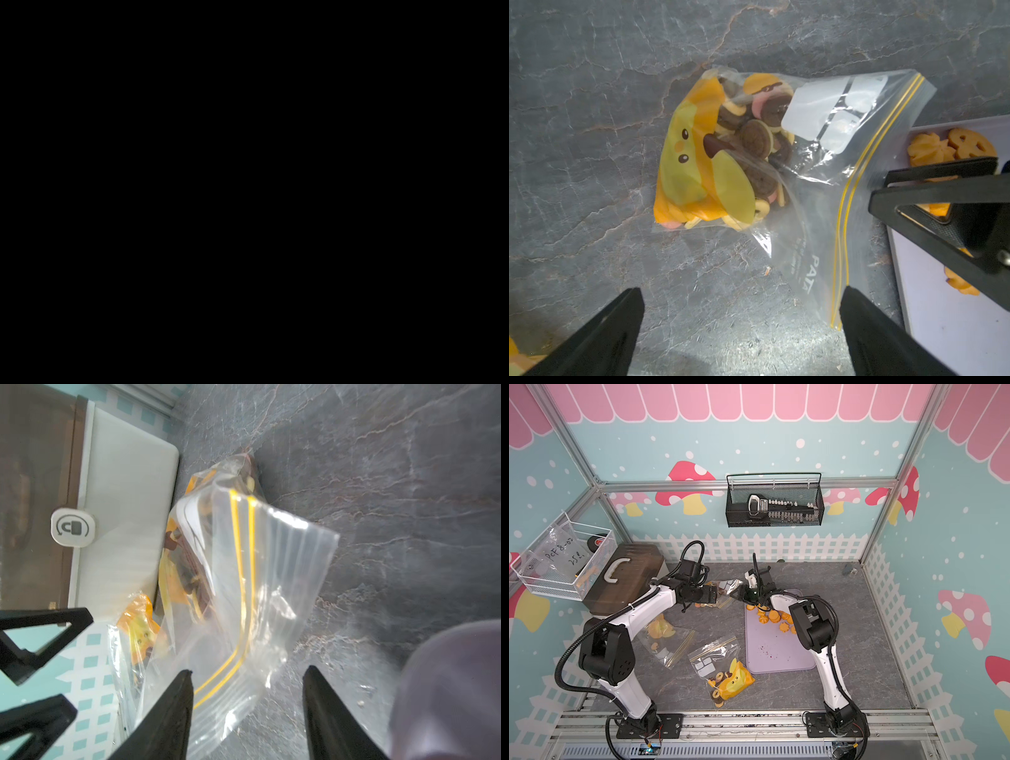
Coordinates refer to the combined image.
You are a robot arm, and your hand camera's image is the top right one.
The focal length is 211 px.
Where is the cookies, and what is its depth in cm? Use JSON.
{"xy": [757, 138], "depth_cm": 15.7}
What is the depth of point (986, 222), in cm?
11.6
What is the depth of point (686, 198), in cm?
15.9
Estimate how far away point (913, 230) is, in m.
0.134
